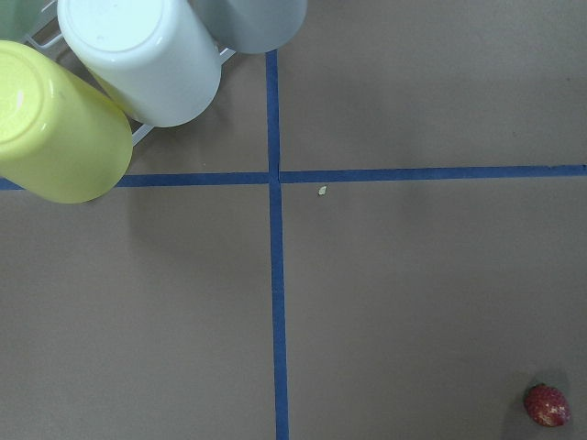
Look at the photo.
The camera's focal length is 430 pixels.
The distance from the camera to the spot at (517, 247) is 352 mm.
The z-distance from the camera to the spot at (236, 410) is 331 mm.
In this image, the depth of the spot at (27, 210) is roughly 337 mm.
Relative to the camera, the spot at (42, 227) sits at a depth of 336 mm.
